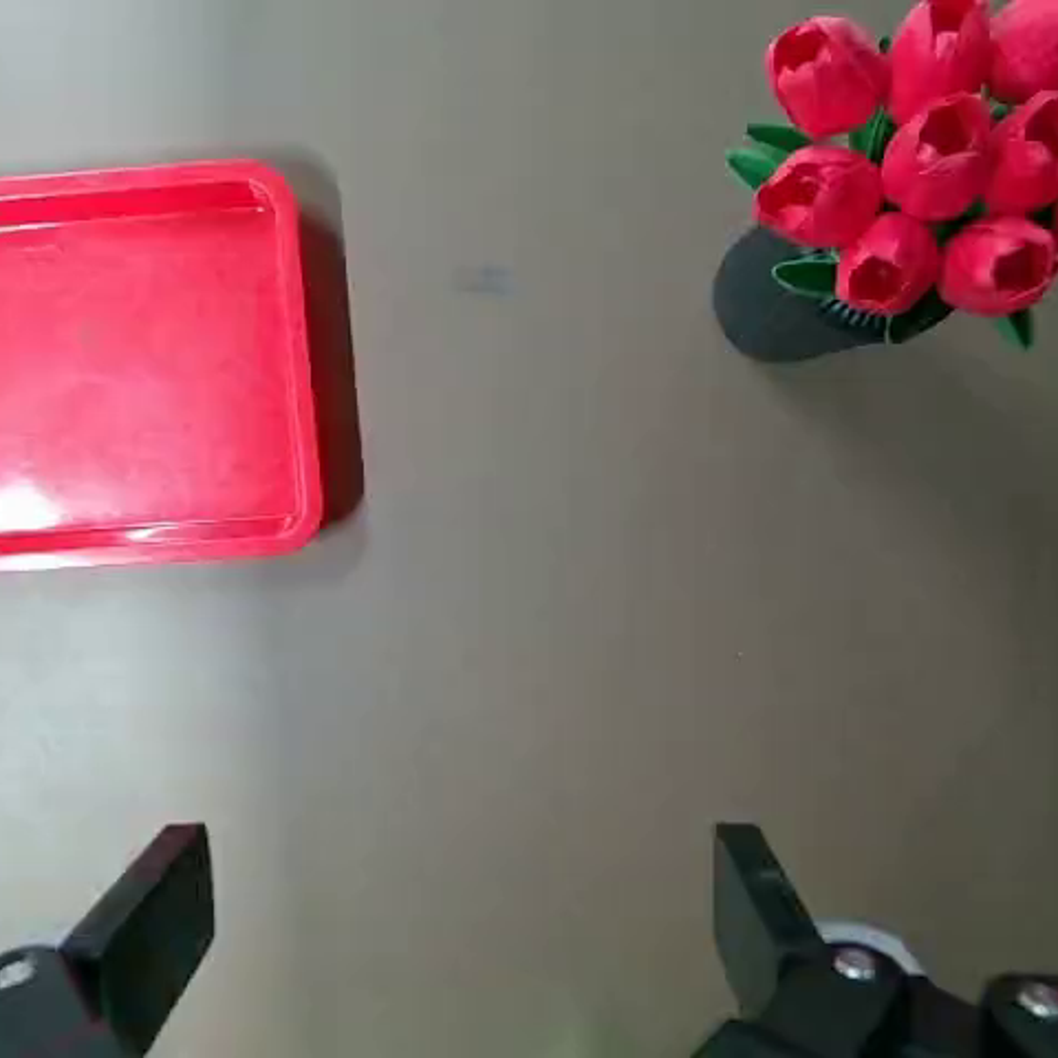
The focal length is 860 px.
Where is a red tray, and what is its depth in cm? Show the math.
Position in the image: (69, 353)
Edge pixels: (50, 177), (83, 564)
Span in the image = √((83 − 50)² + (564 − 177)²) = 388 px
Actual span ≈ 26.0 cm
Distance = focal length × actual span / span in the image = 860 × 26.0 / 388 = 57.6 cm
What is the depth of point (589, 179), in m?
0.581
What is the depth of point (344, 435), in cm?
60.9
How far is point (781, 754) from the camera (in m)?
0.633
